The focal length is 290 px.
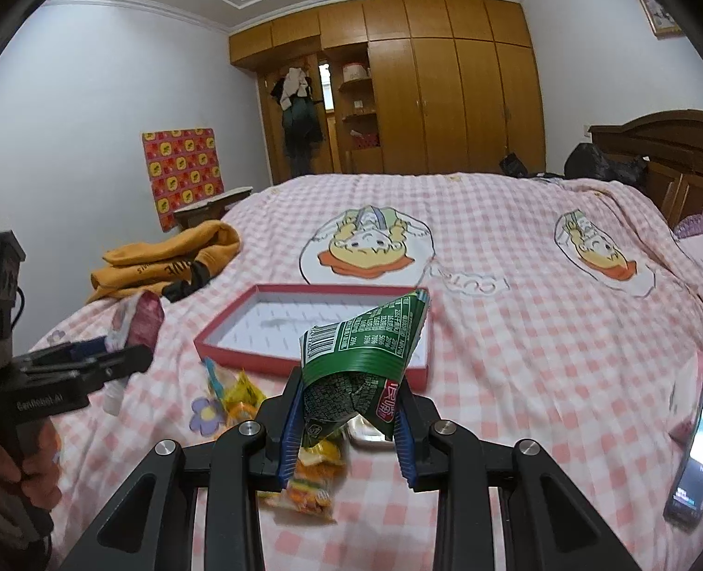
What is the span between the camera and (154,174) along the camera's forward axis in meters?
1.65

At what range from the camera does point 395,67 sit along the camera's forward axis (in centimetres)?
206.2

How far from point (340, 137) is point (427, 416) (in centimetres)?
331.4

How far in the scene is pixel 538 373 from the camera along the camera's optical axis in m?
0.24

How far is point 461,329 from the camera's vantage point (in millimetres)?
316

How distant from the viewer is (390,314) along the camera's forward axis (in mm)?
103

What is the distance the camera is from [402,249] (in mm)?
582

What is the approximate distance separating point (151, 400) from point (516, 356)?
411mm

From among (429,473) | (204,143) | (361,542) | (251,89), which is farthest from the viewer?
(251,89)

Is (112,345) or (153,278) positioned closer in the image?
(112,345)

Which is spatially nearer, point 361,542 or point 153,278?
point 361,542

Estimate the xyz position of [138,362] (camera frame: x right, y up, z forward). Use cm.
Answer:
(-14.4, -5.0, 14.9)

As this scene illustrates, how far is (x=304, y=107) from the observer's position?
2597 mm

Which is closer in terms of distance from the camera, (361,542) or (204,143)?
(361,542)

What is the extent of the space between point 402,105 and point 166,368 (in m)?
2.73

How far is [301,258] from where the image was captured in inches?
23.01

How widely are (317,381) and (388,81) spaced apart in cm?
284.8

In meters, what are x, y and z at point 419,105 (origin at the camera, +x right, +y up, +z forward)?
(0.627, 1.667, 2.207)

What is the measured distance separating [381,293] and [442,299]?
0.09m

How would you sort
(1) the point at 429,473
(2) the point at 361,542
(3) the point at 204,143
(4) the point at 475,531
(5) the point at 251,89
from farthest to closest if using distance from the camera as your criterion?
(5) the point at 251,89
(3) the point at 204,143
(2) the point at 361,542
(1) the point at 429,473
(4) the point at 475,531

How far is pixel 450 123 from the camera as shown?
2.23m

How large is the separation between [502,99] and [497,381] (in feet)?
9.30

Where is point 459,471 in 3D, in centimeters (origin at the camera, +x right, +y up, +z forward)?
(2.6, -4.5, 5.5)
